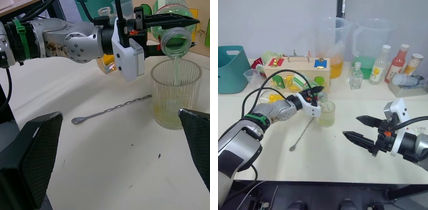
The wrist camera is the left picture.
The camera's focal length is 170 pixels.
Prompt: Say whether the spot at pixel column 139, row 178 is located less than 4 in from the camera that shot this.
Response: Nope

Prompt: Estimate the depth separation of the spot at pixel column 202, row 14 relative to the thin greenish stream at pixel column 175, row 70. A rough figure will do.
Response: The depth offset of the spot at pixel column 202, row 14 relative to the thin greenish stream at pixel column 175, row 70 is 3 in.

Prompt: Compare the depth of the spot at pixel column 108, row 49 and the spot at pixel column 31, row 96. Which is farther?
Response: Of the spot at pixel column 108, row 49 and the spot at pixel column 31, row 96, the one farther from the camera is the spot at pixel column 31, row 96.

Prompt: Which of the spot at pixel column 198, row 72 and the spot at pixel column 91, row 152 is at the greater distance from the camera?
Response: Between the spot at pixel column 91, row 152 and the spot at pixel column 198, row 72, the one that lies farther from the camera is the spot at pixel column 91, row 152.

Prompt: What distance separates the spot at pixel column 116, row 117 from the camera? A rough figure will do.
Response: The camera sees the spot at pixel column 116, row 117 at a depth of 13 in.

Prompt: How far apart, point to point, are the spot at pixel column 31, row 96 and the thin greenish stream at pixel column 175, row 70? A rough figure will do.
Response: The actual distance between the spot at pixel column 31, row 96 and the thin greenish stream at pixel column 175, row 70 is close to 14 in.

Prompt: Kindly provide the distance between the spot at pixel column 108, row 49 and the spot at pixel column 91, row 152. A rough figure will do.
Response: The Euclidean distance from the spot at pixel column 108, row 49 to the spot at pixel column 91, row 152 measures 7 in.

